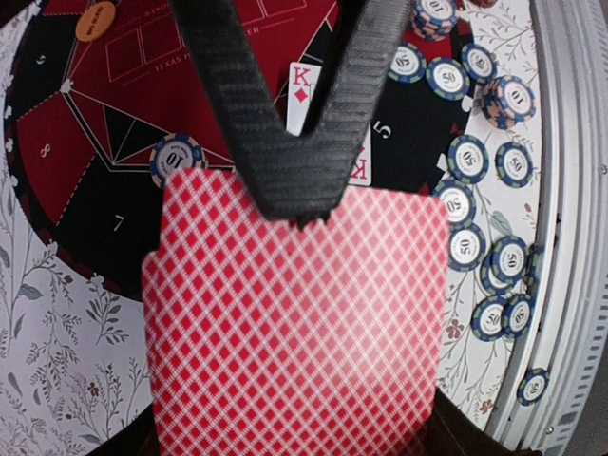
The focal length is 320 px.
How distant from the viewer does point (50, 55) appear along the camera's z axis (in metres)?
0.236

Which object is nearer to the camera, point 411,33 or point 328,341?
point 328,341

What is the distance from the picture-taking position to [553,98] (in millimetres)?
230

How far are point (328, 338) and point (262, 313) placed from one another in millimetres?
14

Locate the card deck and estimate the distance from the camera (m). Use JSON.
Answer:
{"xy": [294, 324], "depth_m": 0.061}

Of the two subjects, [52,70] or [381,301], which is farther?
[52,70]

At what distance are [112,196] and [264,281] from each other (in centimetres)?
22.9

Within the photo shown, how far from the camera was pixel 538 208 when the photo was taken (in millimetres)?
231

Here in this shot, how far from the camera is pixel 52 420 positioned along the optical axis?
0.772ft

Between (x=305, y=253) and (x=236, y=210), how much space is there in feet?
0.051

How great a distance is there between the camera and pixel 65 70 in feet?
0.772

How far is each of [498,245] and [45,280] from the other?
1.307ft

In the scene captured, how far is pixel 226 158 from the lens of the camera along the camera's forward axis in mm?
232

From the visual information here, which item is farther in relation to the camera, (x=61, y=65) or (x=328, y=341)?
(x=61, y=65)

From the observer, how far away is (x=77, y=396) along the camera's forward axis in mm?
235

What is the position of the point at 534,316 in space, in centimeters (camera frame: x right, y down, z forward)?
(20.7, 8.3, 22.8)

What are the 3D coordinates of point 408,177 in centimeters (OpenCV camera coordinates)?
(7.9, -3.4, 23.0)

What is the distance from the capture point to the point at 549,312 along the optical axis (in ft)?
0.748
